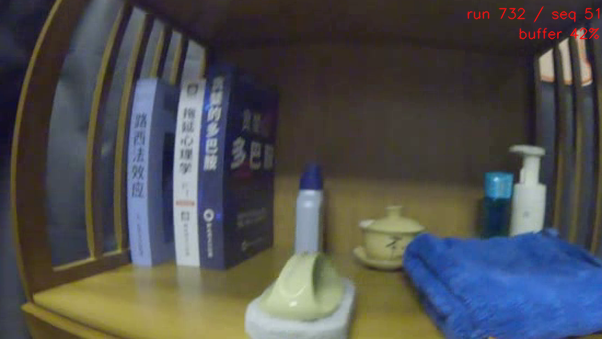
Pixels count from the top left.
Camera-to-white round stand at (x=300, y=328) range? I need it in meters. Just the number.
0.212
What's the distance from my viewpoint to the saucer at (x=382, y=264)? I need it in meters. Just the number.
0.401
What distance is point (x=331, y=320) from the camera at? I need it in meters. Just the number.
0.221
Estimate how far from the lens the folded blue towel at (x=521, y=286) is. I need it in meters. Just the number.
0.197
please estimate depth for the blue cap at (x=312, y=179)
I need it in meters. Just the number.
0.457
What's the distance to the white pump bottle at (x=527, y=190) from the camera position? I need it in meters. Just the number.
0.385
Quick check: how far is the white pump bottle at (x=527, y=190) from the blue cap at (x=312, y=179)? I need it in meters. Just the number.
0.278
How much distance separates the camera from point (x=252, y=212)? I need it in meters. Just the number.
0.484
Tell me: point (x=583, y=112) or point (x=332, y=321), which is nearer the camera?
point (x=332, y=321)
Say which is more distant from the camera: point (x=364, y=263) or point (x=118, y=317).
point (x=364, y=263)
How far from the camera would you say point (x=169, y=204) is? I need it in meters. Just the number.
0.432
